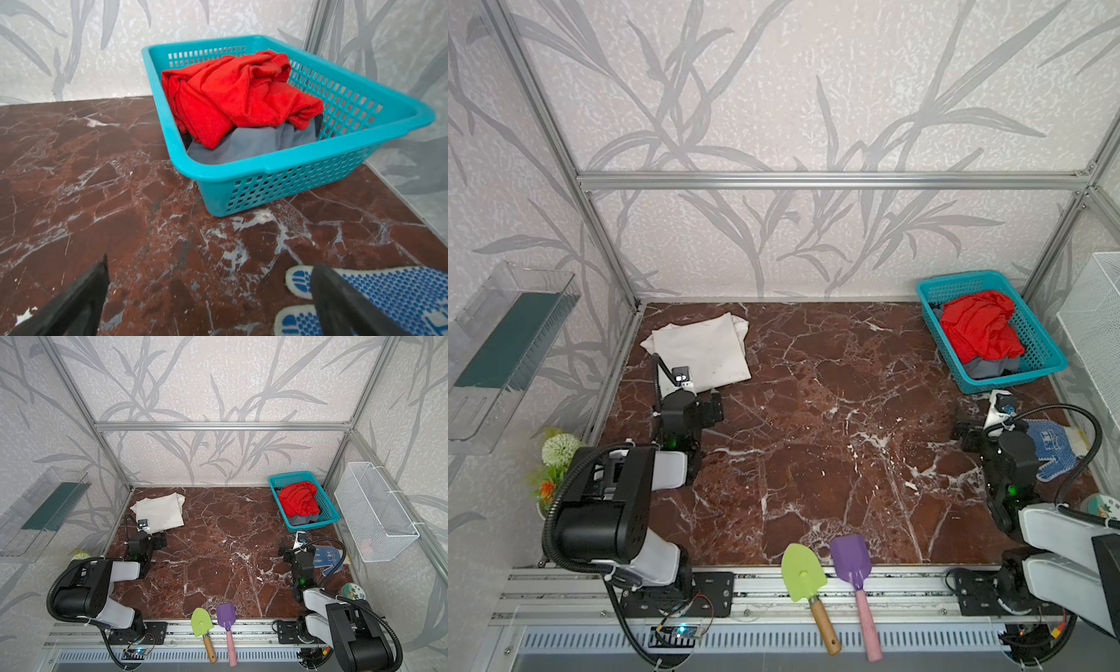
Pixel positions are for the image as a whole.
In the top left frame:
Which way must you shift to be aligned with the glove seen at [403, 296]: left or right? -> Right, I think.
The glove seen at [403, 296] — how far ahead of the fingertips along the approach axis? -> 4.1 cm.
